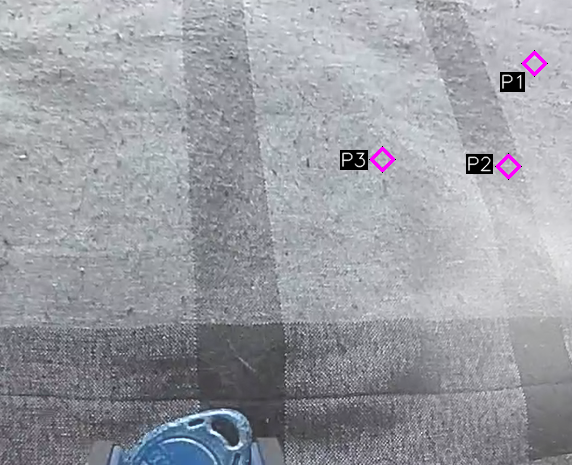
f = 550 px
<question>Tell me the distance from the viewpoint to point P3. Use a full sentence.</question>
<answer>Point P3 has a depth from the camera of 213 mm.</answer>
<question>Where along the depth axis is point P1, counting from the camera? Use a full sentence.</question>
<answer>Point P1 lies at roughly 265 mm from the camera.</answer>
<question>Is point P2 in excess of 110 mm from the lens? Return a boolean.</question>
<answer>true</answer>
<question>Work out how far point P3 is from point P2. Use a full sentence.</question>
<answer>Measured point to point, point P3 and point P2 are 61 mm apart.</answer>
